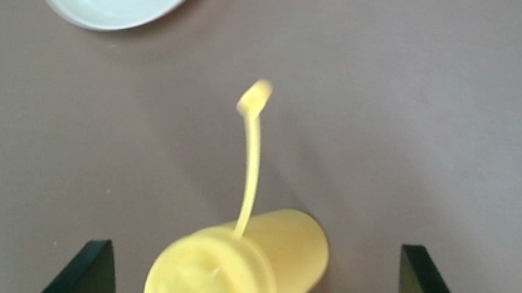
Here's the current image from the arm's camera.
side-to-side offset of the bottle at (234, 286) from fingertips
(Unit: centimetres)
Should be 1.6 cm to the left.
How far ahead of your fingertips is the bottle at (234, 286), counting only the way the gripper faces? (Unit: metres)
Still 0.055 m.
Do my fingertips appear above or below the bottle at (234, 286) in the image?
The fingertips appear above the bottle at (234, 286) in the image.
